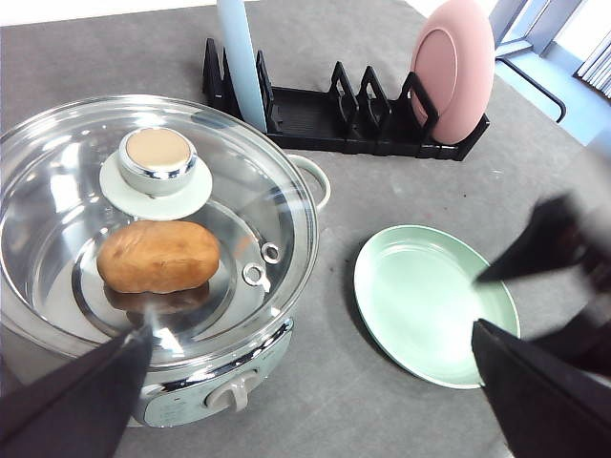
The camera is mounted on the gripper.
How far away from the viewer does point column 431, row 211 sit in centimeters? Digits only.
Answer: 61.9
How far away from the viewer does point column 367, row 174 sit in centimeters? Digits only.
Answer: 63.0
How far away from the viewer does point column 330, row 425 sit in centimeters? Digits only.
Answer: 39.9
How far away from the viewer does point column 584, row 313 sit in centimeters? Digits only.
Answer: 26.9
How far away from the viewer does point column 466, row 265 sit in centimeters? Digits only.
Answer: 56.4
